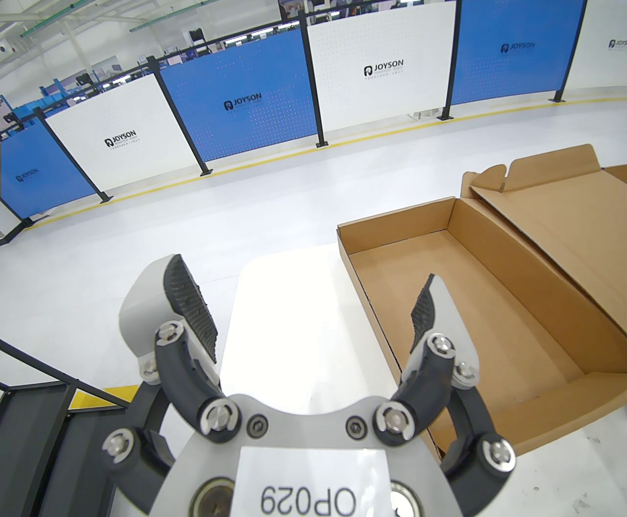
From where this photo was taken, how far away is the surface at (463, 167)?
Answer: About 1.75m
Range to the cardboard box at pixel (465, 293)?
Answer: About 0.33m
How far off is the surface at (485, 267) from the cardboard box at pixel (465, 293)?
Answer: About 0.07m
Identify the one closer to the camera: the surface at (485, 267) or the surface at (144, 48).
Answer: The surface at (485, 267)
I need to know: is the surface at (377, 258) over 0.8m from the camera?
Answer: Nope
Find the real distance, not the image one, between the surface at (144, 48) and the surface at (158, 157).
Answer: About 1.29m
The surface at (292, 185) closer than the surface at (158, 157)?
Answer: Yep
